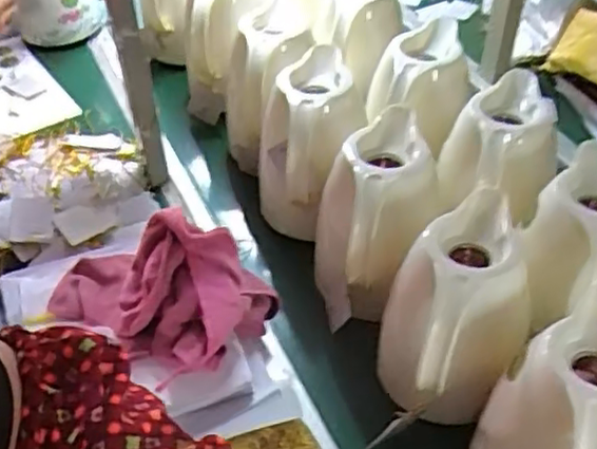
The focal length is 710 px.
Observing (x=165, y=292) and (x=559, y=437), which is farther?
(x=165, y=292)

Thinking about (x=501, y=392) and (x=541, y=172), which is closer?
(x=501, y=392)

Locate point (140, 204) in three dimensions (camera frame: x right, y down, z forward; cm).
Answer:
(-20.6, -2.5, 93.4)

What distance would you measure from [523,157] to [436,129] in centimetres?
11.6

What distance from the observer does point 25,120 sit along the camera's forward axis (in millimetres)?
1066

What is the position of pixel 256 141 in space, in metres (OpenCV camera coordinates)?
(-0.054, -0.106, 0.930)

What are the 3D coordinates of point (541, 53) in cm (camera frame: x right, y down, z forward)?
(39.1, -27.2, 116.1)

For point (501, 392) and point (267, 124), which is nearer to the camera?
point (501, 392)

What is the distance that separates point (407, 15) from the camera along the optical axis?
122.5 cm

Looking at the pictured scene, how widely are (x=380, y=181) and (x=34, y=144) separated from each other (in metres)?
0.52

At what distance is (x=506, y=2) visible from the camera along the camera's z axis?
1.10 m

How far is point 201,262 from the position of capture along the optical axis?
2.107ft

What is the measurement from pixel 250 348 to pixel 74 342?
13.03 inches

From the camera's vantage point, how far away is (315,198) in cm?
80.6

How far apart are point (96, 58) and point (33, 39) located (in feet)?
0.37

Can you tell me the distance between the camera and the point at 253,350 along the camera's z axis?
2.171 feet

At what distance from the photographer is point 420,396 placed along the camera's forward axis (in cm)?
66.1

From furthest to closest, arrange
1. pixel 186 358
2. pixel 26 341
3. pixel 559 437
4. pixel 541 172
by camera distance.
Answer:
1. pixel 541 172
2. pixel 186 358
3. pixel 559 437
4. pixel 26 341

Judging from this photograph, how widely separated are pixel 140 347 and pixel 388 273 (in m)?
0.28

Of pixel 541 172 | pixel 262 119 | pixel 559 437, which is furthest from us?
pixel 262 119

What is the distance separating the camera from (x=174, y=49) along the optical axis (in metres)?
1.05

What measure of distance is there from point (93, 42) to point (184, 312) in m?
0.64

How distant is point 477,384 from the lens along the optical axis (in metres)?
0.70
